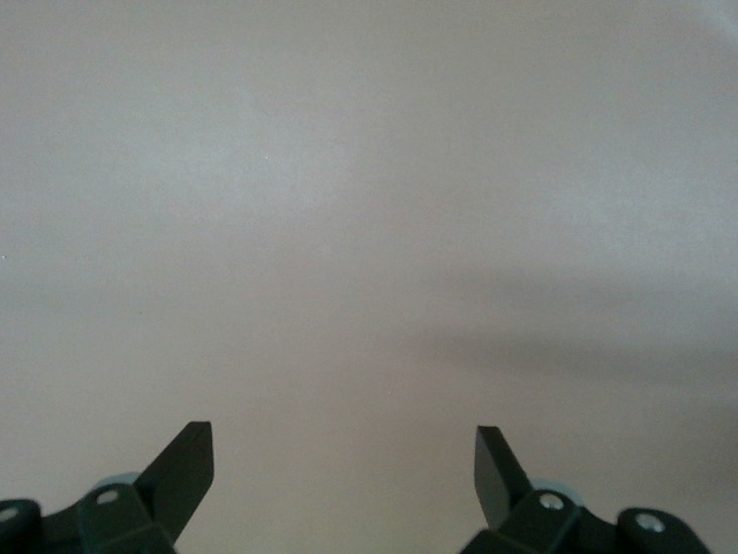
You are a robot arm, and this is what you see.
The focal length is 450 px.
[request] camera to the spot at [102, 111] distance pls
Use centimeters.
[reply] 56.5 centimeters
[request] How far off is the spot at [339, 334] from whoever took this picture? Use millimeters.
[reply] 593 millimeters
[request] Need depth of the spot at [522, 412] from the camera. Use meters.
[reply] 0.598 meters
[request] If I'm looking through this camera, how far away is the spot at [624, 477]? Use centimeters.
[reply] 60.4 centimeters
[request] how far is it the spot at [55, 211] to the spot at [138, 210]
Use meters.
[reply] 0.112 meters
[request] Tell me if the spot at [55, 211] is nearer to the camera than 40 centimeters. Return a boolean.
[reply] false
